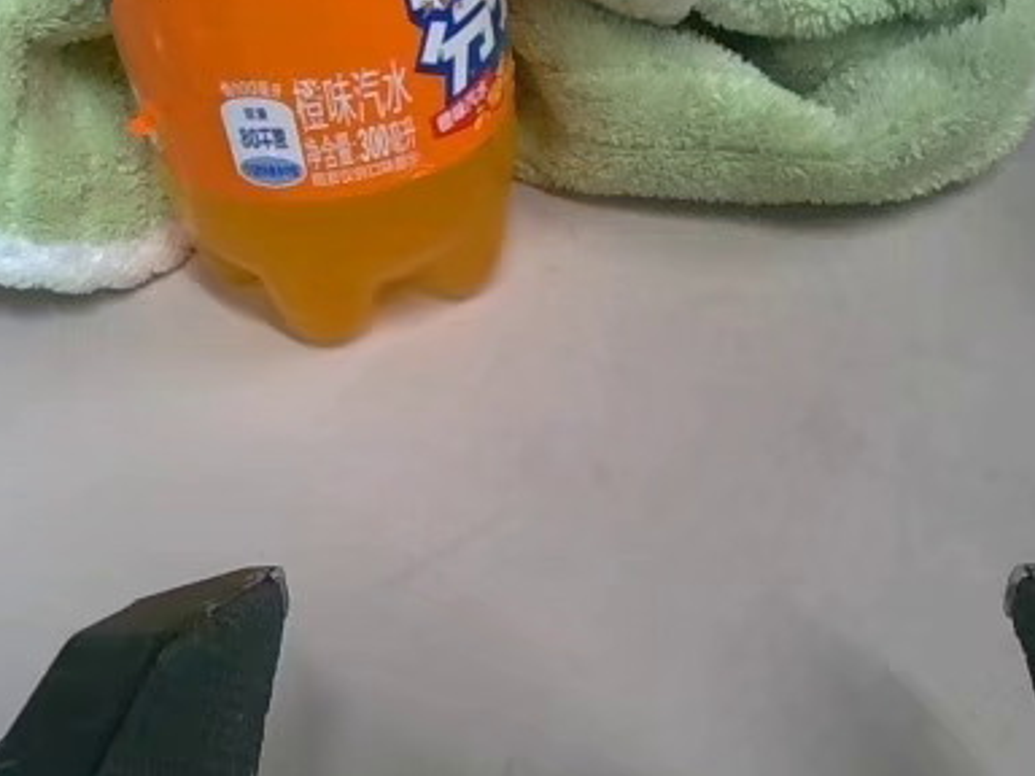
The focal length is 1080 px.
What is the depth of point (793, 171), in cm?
18.2
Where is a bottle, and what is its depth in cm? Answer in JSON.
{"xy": [300, 84], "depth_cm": 14.0}
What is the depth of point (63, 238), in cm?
17.8
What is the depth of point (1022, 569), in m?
0.10
